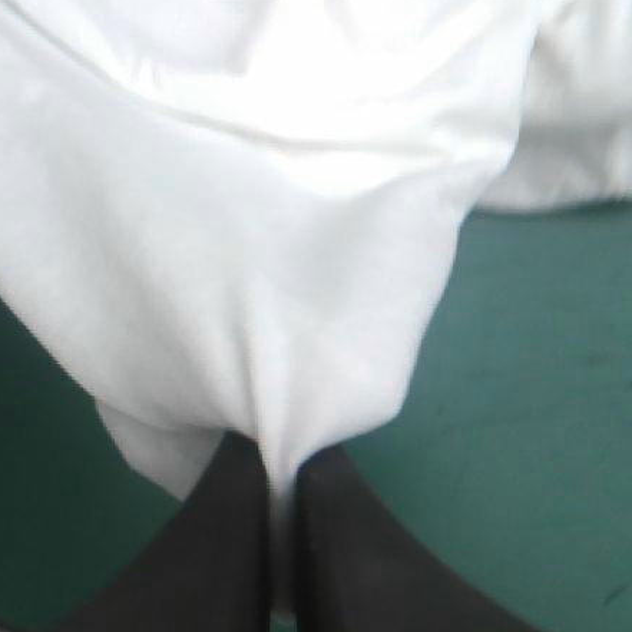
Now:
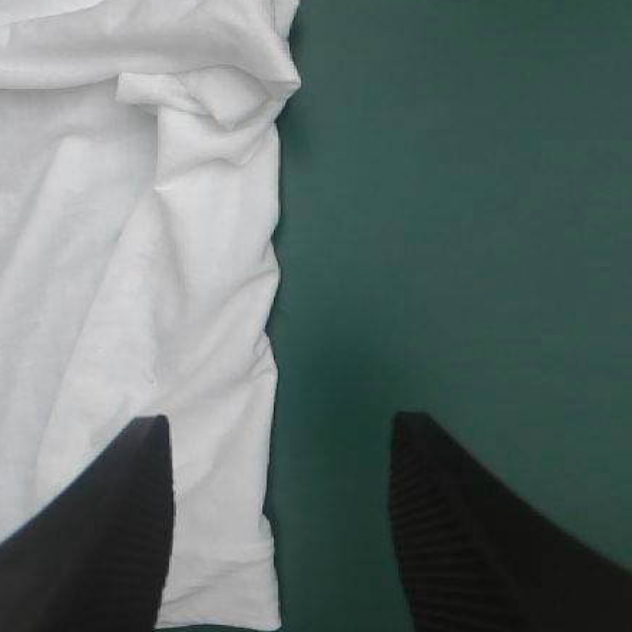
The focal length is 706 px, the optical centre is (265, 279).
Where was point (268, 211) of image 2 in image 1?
out of view
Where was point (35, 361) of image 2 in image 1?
out of view
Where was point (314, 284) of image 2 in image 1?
out of view
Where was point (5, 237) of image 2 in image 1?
out of view
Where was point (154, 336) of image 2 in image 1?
out of view
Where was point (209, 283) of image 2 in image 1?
out of view
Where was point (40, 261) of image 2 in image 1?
out of view
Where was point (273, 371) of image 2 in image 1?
out of view
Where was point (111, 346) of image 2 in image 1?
out of view
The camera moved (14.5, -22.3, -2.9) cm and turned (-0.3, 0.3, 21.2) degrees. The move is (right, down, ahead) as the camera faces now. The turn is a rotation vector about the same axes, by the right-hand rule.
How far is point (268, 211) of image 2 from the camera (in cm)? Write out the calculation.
Same point in image 1: out of view, so can't triangulate
Depth by eye ≈ 32.4 cm
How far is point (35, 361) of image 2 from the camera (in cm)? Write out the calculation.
Same point in image 1: out of view, so can't triangulate
Depth by eye ≈ 33.6 cm
